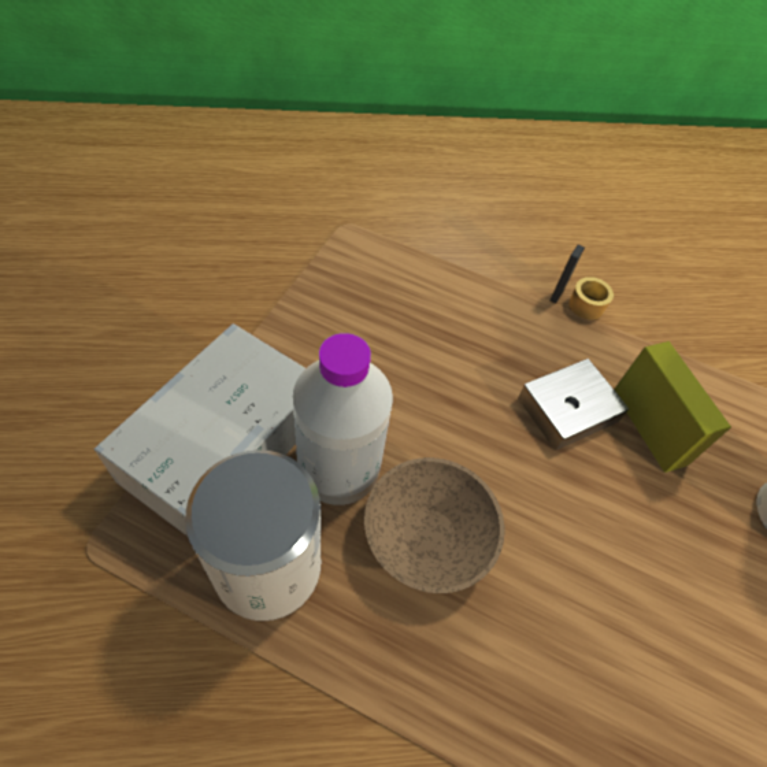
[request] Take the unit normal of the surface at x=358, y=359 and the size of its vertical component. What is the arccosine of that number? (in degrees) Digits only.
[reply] 1
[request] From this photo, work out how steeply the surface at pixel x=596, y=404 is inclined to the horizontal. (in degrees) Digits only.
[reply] 0
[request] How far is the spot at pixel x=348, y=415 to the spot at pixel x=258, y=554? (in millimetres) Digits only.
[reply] 95
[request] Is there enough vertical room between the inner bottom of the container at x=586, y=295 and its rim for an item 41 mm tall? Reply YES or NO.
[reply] NO
